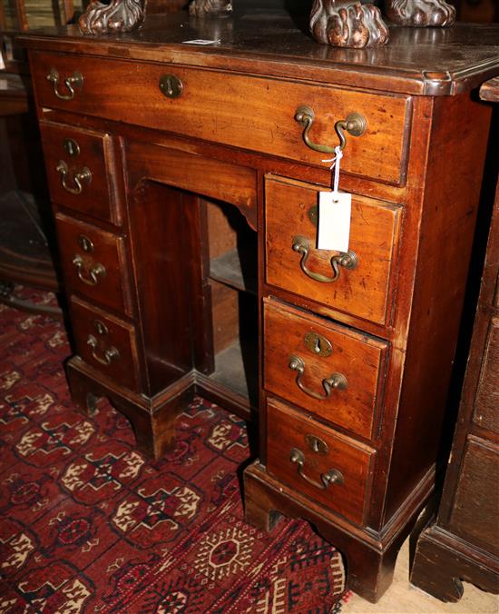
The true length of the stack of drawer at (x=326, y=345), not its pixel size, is 1.5 ft.
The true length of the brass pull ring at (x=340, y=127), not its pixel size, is 0.3 ft.
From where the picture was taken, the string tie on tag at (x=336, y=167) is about 4.1 ft away.
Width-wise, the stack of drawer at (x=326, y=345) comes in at 0.6 ft.
